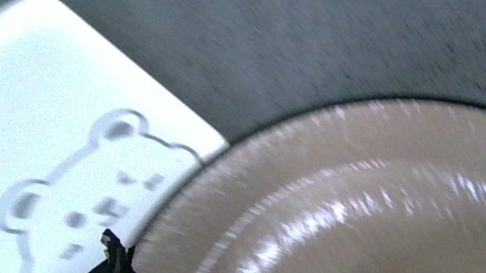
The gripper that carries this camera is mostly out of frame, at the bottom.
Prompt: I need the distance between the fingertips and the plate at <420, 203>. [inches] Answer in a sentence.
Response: From the fingertips, the distance to the plate at <420, 203> comes to 4.3 in.

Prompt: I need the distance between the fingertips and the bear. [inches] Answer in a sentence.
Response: From the fingertips, the distance to the bear comes to 8.1 in.

